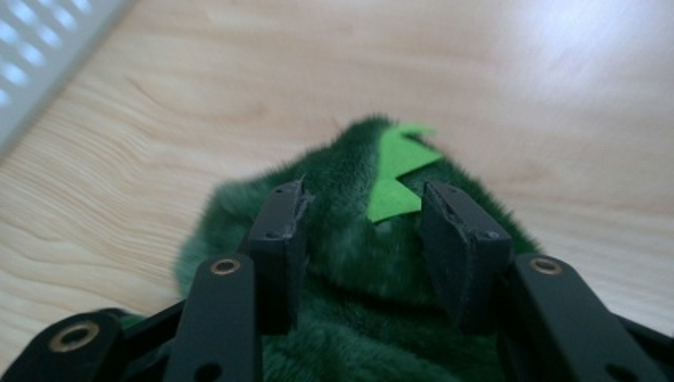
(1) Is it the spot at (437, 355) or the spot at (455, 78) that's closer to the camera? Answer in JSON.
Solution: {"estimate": "spot at (437, 355)"}
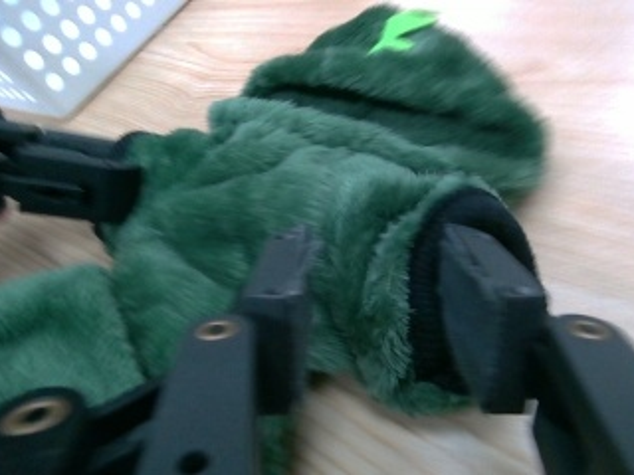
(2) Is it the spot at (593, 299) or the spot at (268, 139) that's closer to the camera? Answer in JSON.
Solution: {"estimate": "spot at (593, 299)"}
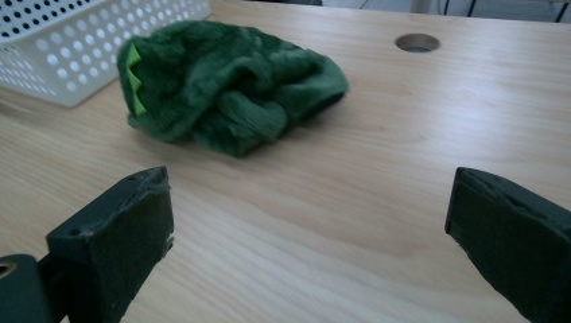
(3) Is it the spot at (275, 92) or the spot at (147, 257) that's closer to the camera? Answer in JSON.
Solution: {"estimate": "spot at (147, 257)"}
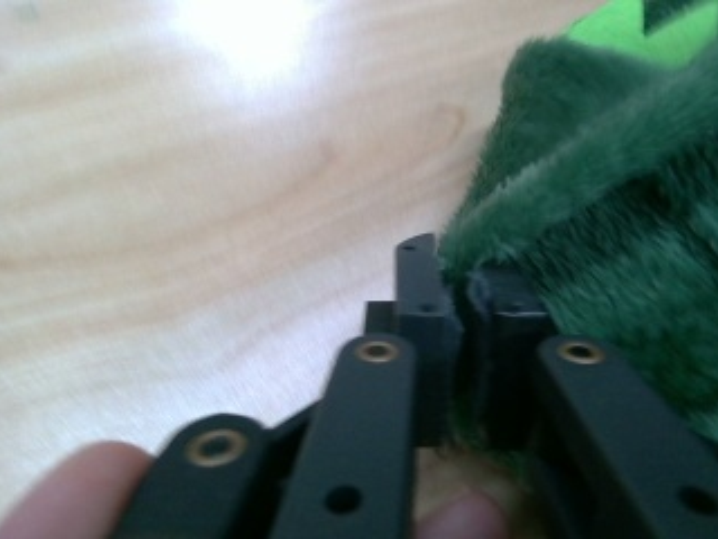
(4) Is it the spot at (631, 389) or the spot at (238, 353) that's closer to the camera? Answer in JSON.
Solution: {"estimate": "spot at (631, 389)"}
